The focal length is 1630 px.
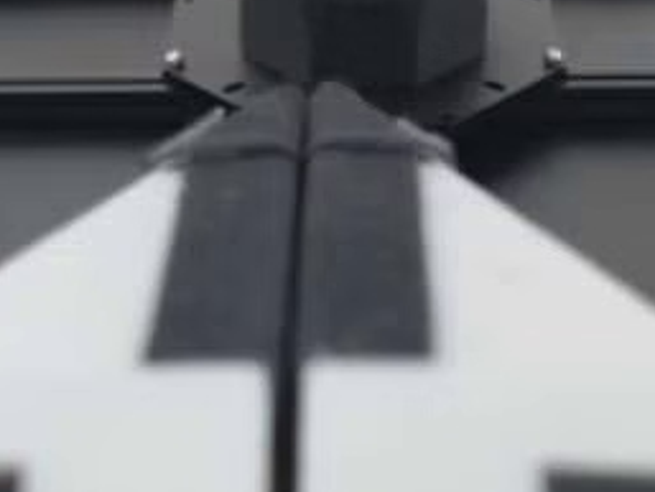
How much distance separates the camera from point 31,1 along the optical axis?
0.975m

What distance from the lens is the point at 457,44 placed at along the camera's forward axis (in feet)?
2.631

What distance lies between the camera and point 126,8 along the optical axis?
3.154ft

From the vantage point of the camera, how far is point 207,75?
0.831 m

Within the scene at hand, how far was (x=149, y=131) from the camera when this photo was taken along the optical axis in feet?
2.752

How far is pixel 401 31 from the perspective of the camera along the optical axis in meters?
0.779

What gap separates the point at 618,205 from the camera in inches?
30.11

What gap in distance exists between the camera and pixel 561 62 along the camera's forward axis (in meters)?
0.823

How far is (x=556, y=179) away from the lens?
2.583 feet
